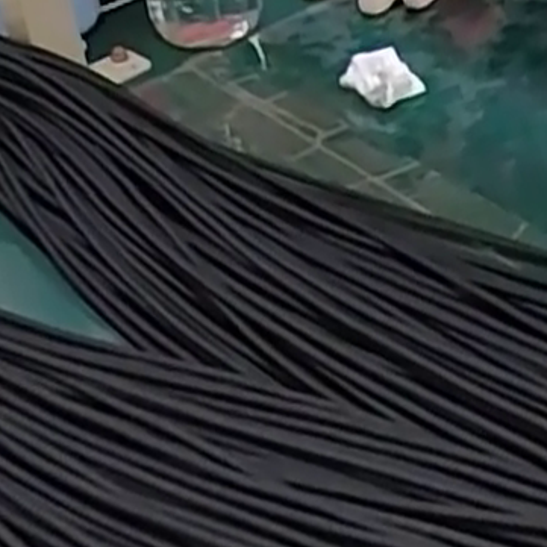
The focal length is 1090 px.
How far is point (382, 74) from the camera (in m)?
0.590
